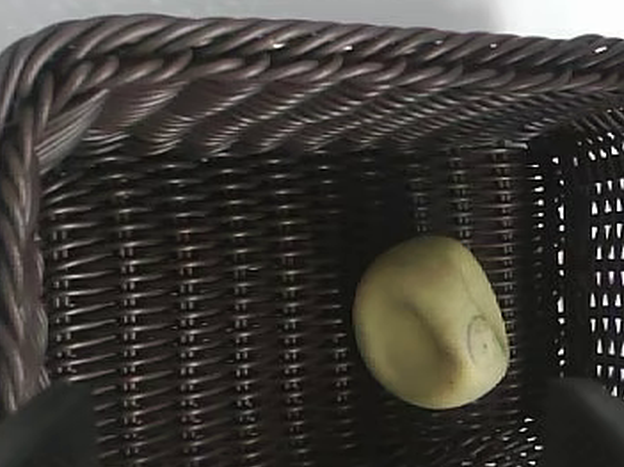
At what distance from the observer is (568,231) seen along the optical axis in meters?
0.37

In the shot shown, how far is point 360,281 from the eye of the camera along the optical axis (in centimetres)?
32.7

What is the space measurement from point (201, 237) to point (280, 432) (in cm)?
7.5

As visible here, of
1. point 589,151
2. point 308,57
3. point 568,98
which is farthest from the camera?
point 589,151

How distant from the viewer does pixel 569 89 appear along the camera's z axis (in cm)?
25.9

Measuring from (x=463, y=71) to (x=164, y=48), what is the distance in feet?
0.26

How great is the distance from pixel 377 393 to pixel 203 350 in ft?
0.24

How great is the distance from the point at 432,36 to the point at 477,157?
12.7 centimetres

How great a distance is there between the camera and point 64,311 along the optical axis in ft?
0.93

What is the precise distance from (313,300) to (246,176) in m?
0.05

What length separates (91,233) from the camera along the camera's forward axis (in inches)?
11.24

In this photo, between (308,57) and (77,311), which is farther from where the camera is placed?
(77,311)

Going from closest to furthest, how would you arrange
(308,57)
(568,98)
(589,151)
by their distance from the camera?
(308,57) < (568,98) < (589,151)

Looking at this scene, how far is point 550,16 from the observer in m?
0.39

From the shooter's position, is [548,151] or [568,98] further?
[548,151]

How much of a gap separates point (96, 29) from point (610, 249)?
23.2 cm

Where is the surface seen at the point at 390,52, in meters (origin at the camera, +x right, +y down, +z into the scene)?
(0.019, -0.045, 0.227)

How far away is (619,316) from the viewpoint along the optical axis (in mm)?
353

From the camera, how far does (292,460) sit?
12.73 inches

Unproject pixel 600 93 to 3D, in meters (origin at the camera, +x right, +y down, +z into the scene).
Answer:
(0.084, -0.041, 0.269)

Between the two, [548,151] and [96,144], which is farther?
[548,151]

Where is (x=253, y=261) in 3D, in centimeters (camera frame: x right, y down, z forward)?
(-2.0, 1.0, 31.3)

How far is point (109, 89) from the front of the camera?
20.0cm
